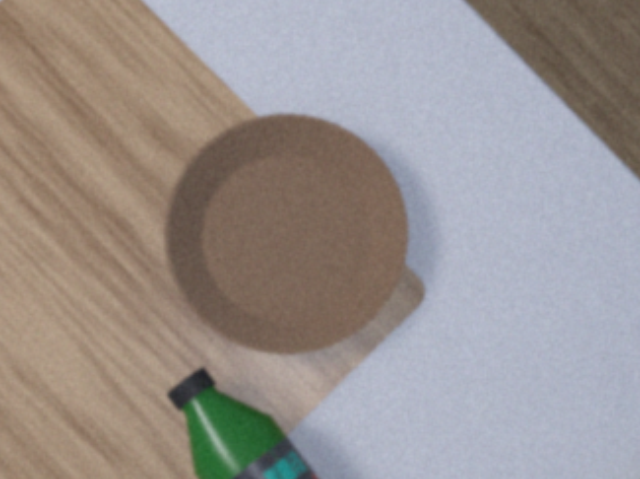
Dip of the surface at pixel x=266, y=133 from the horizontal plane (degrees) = 40
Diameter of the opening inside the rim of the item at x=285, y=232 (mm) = 152
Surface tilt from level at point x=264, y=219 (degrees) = 0
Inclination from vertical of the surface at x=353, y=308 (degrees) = 50
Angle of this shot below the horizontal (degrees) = 80
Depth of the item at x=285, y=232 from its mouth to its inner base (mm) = 17
